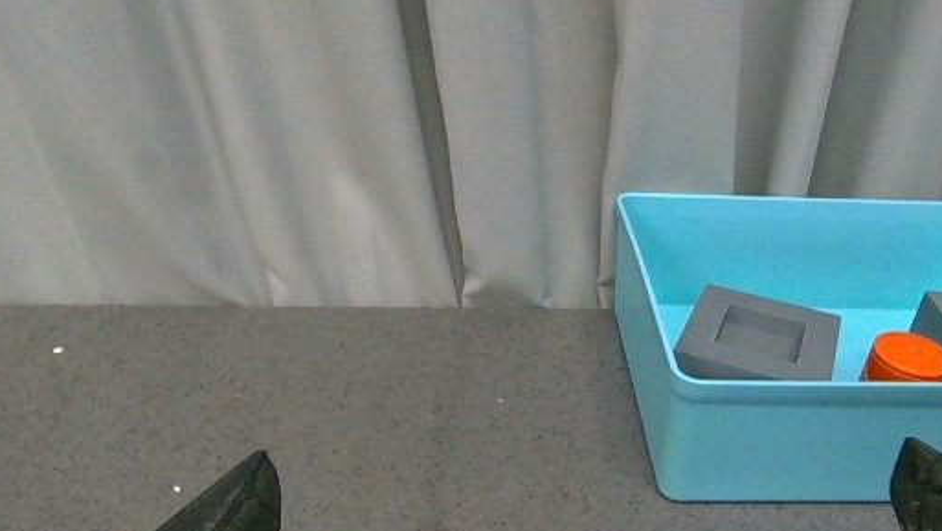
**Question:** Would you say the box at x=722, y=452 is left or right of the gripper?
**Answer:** Right!

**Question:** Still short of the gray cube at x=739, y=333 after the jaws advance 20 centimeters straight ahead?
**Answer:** yes

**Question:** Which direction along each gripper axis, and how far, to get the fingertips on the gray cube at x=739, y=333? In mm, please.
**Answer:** Move 139 millimeters to the right, 169 millimeters down and 330 millimeters forward.

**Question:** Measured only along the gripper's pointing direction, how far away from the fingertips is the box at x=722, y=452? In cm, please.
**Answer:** 24.9 centimeters more.

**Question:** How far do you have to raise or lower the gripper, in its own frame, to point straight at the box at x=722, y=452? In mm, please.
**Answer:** For the arm to point straight at the box at x=722, y=452, its up/down shift in the gripper frame is 201 millimeters down.

